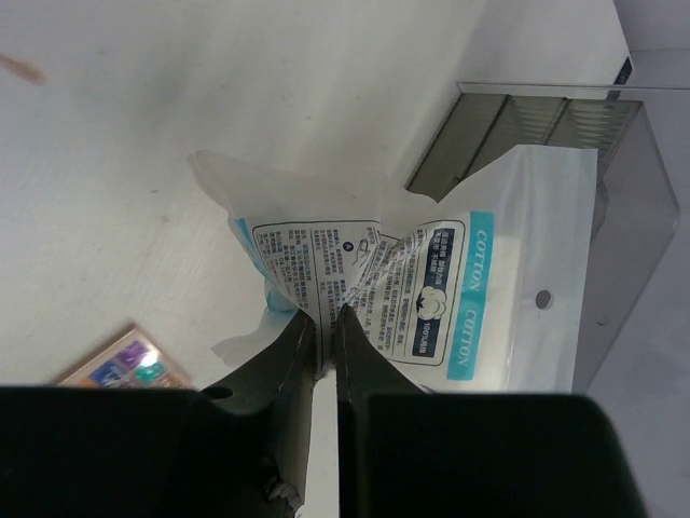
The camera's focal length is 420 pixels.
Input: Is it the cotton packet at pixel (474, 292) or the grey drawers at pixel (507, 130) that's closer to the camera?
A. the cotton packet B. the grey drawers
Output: A. the cotton packet
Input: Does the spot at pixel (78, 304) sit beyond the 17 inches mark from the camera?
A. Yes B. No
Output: B. No
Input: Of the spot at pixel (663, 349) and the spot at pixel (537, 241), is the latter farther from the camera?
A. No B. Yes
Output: A. No
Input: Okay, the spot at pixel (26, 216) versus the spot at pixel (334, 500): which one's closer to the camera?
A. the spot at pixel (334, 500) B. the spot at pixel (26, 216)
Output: A. the spot at pixel (334, 500)
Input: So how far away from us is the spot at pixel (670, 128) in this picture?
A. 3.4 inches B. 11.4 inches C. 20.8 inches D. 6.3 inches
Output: C. 20.8 inches
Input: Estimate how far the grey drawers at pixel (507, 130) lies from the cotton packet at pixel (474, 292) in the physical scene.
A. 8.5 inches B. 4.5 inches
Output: A. 8.5 inches
